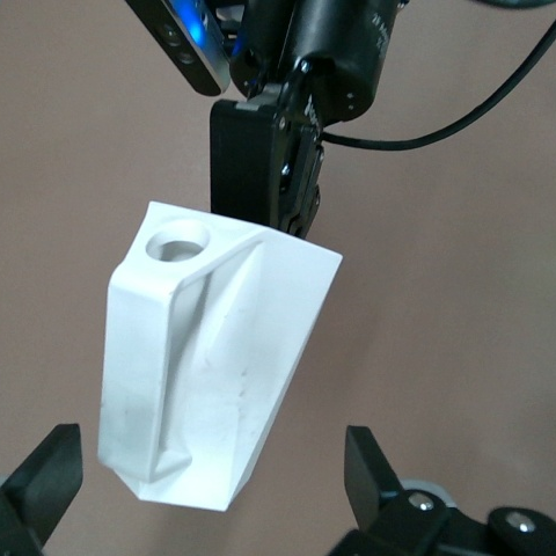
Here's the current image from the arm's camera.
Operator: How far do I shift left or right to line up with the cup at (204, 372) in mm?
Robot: The lateral offset of the cup at (204, 372) from the gripper fingertips is 5 millimeters left.
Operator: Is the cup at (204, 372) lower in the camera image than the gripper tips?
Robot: No.
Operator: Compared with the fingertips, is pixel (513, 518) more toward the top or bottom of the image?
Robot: Pixel (513, 518) is closer to the bottom edge than the fingertips.
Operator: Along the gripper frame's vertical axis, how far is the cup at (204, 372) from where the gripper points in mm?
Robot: The TCP, moving up or down in the tool frame to center on the cup at (204, 372), needs to go 22 millimeters up.
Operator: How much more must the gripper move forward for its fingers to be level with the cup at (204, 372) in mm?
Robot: Only counting the approach direction, the cup at (204, 372) is forward of the fingertip plane by 26 millimeters.
